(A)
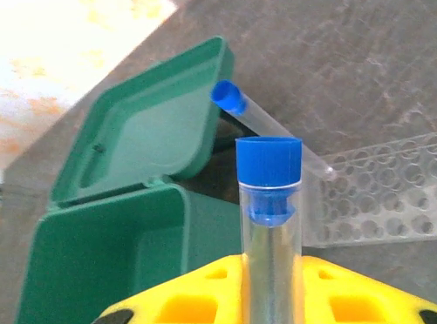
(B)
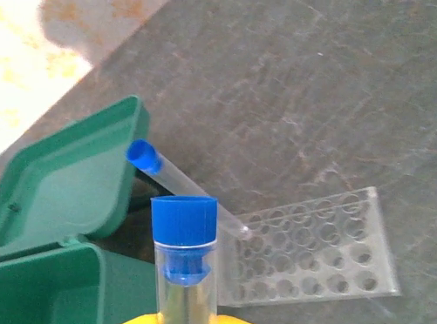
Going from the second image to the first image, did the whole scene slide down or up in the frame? Up.
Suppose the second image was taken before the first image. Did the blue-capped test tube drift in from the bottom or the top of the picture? The bottom.
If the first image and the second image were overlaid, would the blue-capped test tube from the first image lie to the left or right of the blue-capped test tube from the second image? Right.
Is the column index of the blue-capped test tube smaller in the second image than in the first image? Yes.
